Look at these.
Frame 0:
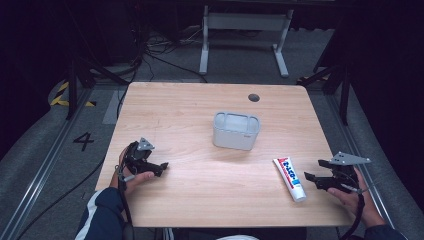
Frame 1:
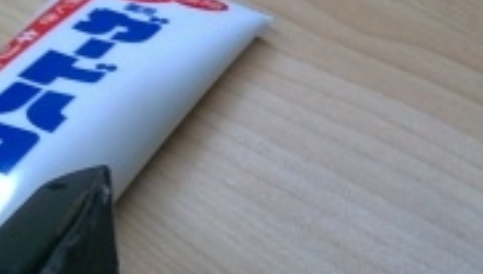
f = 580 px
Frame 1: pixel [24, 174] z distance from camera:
0.117 m
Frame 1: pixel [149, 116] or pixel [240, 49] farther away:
pixel [240, 49]
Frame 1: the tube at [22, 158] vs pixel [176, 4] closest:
the tube at [22, 158]
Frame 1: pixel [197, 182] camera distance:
0.152 m
